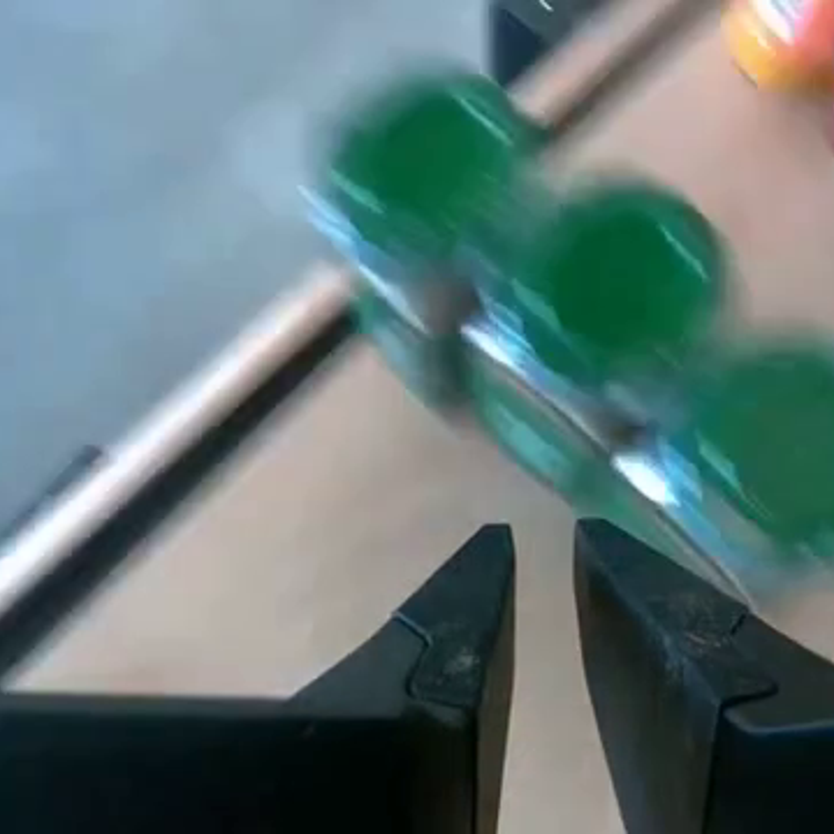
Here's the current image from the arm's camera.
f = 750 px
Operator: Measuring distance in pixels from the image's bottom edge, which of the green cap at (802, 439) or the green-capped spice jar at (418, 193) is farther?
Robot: The green-capped spice jar
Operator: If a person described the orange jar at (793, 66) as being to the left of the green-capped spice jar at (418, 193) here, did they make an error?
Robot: Yes
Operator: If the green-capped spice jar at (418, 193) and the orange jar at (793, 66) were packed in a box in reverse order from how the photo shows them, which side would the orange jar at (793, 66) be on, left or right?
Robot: Left
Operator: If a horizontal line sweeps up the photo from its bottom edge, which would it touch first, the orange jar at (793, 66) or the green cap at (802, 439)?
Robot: The green cap
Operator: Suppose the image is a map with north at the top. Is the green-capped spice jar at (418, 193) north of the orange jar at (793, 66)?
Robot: No
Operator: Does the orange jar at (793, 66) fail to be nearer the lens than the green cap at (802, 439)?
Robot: Yes
